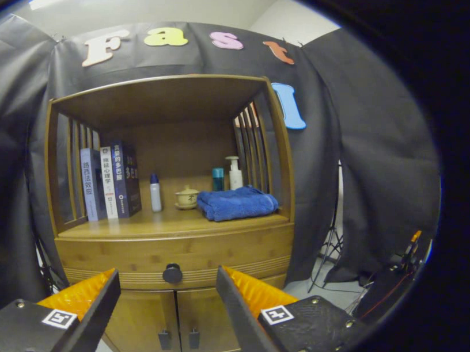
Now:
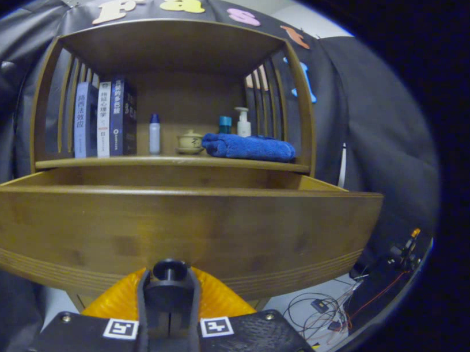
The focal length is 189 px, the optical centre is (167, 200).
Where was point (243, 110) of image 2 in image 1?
[233, 158]
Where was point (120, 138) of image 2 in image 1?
[126, 202]
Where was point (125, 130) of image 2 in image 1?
[128, 193]
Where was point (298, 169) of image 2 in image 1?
[278, 225]
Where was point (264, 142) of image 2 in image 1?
[247, 201]
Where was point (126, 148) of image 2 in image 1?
[132, 209]
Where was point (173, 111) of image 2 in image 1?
[169, 164]
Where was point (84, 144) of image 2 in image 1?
[95, 209]
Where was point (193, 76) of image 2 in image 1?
[184, 127]
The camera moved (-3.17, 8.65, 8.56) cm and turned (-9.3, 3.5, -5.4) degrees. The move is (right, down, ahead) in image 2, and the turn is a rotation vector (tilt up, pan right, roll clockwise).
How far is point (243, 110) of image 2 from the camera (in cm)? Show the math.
Match in image 1: (233, 158)
Lens distortion: too large to triangulate
Depth ≈ 50.0 cm
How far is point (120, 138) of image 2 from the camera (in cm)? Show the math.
Match in image 1: (126, 202)
Lens distortion: too large to triangulate
Depth ≈ 45.2 cm
